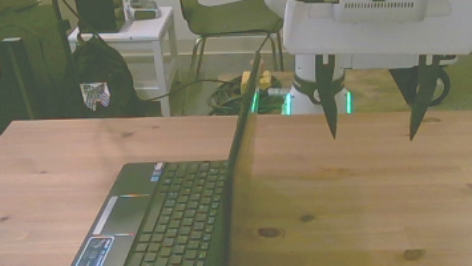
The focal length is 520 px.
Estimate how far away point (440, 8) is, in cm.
52.1
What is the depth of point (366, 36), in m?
0.545
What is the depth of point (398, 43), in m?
0.540
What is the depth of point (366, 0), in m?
0.534
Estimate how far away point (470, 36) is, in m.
0.522
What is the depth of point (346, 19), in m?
0.543
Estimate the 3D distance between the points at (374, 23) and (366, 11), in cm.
1.5
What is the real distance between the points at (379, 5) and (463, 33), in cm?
8.7
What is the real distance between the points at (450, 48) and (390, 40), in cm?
6.0
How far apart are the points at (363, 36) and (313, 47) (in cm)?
5.4
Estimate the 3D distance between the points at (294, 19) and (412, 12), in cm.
12.0
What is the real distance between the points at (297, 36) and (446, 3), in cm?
15.1
